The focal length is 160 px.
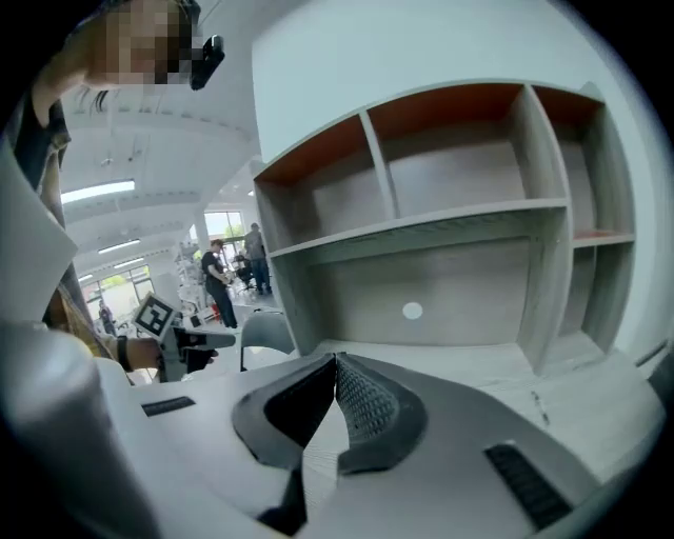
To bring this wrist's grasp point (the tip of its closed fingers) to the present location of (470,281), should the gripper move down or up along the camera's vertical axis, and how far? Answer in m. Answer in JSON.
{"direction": "up", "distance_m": 0.033}

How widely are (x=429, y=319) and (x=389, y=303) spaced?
0.371ft

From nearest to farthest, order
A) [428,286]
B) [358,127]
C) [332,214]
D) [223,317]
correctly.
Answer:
[358,127], [428,286], [332,214], [223,317]

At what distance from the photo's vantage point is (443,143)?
0.246 metres

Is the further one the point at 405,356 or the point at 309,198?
the point at 309,198

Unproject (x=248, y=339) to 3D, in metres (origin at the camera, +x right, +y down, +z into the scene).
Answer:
(-0.474, 0.352, 0.737)

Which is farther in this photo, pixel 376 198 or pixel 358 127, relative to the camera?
pixel 376 198

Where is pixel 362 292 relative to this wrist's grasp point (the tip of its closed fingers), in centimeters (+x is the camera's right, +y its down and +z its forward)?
(7.8, 0.1, 33.4)

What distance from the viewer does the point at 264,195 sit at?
37.8 centimetres

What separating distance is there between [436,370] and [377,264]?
28.4 cm

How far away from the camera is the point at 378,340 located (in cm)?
45.4

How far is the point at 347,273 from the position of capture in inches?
17.66

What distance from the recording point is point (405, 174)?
0.304 metres

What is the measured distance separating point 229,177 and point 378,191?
2.940 meters

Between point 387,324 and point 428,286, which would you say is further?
point 387,324

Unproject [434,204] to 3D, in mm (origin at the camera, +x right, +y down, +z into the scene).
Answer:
(209, -148, 296)

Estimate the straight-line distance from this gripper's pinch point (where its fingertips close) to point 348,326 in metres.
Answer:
0.408

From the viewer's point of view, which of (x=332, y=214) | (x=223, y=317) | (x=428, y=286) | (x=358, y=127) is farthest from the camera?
(x=223, y=317)

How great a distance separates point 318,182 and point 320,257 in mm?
218

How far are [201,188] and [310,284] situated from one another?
3.267 meters

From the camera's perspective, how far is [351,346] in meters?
0.457

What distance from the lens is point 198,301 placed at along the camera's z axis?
2.681 m

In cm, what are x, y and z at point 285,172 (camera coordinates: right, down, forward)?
(-14.2, -27.8, 38.1)

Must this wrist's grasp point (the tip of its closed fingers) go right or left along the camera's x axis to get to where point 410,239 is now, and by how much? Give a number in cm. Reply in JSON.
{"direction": "right", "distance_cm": 17.4}

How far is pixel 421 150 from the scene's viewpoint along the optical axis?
0.272 m

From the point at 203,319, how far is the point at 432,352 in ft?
12.848

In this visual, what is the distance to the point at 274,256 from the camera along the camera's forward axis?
0.378 metres
